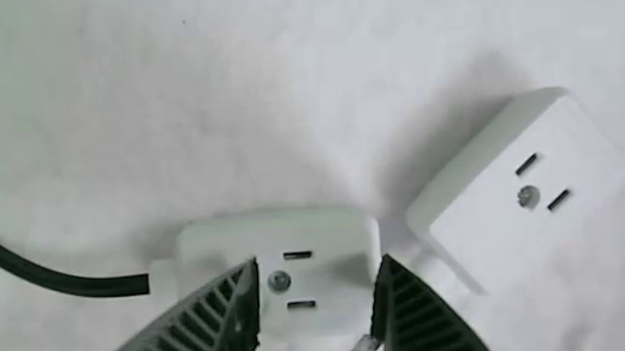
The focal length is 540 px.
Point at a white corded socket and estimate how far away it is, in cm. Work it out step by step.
Position in the image: (540, 168)
Endpoints: (446, 262), (590, 120)
Span in the image = sqrt((590 - 446)^2 + (262 - 120)^2) = 202 px
Real span ≈ 4.5 cm
Depth = focal length * real span / span in the image = 540 * 4.5 / 202 = 12.0 cm
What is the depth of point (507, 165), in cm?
12.4
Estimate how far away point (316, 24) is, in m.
0.136
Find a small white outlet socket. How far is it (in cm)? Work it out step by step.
Position in the image: (319, 255)
Endpoints: (263, 213), (269, 333)
Span in the image = sqrt((269 - 263)^2 + (333 - 213)^2) = 120 px
Real span ≈ 2.8 cm
Depth = focal length * real span / span in the image = 540 * 2.8 / 120 = 12.6 cm
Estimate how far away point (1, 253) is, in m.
0.137
